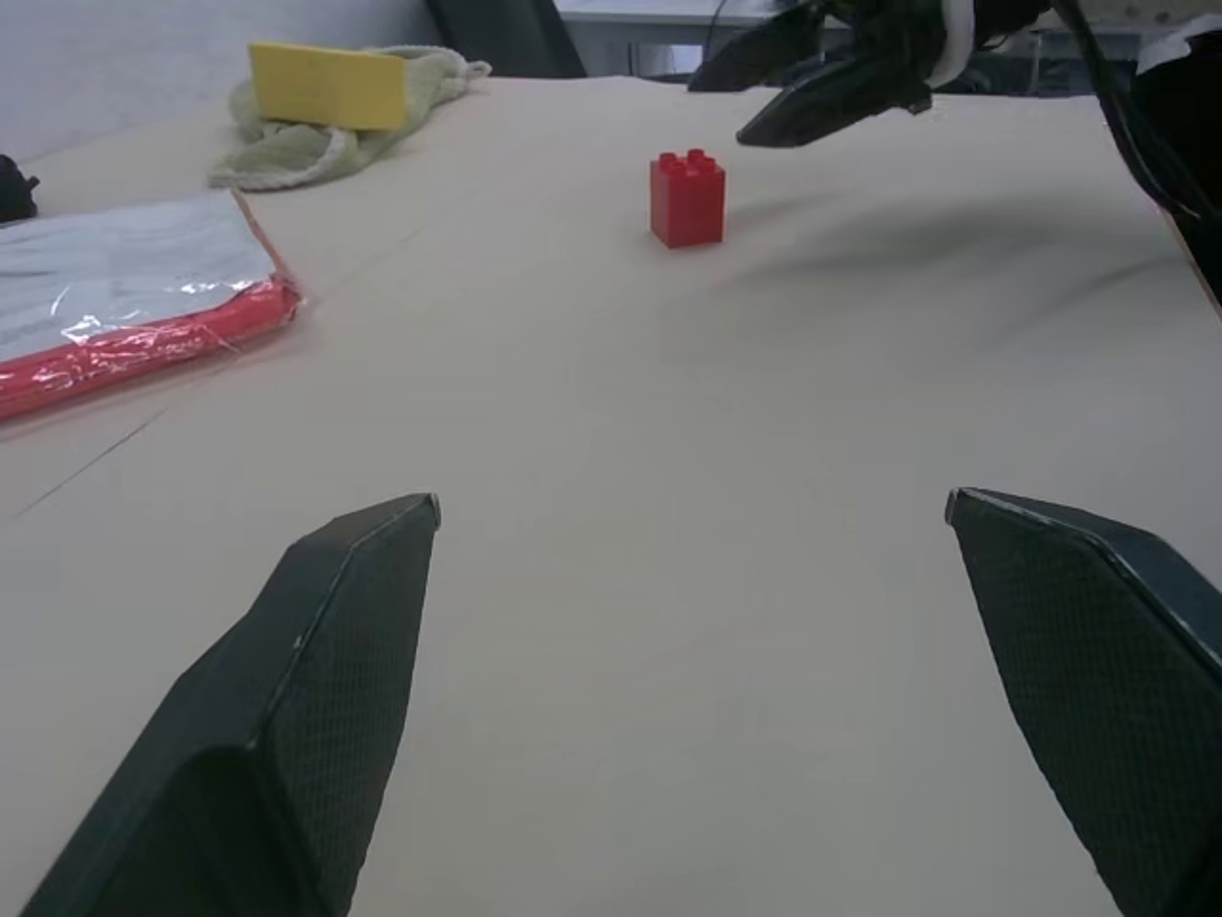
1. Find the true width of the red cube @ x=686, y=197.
About 4.0 cm
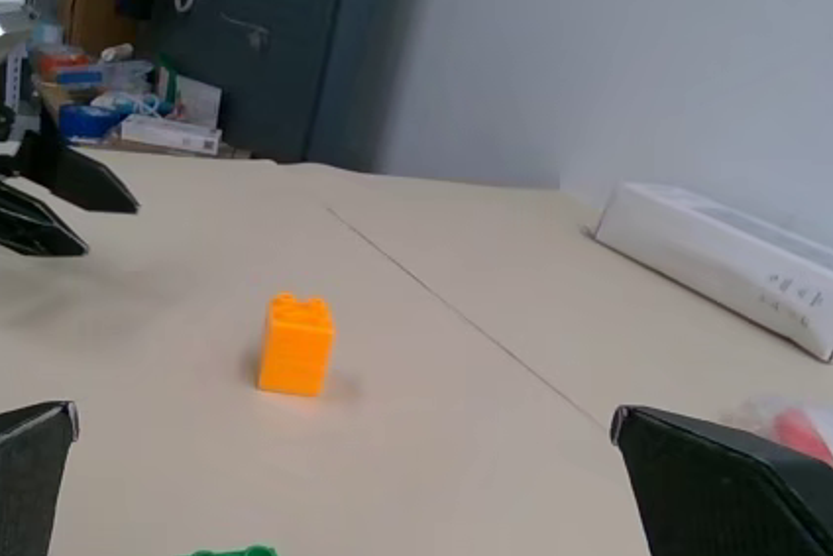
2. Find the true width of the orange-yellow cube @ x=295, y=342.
About 3.3 cm
